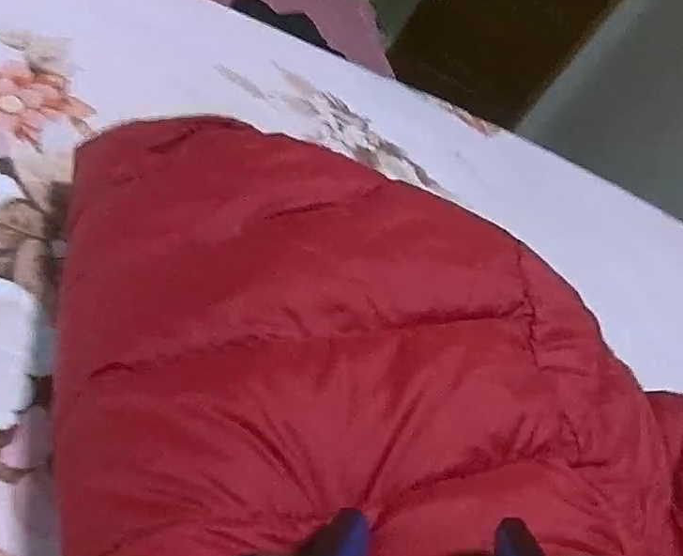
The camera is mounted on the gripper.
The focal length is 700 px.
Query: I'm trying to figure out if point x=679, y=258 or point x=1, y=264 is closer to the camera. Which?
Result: point x=1, y=264
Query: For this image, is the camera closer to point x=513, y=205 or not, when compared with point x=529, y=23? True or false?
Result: true
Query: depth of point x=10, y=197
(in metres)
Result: 0.276 m
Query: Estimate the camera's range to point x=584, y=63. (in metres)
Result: 3.280 m
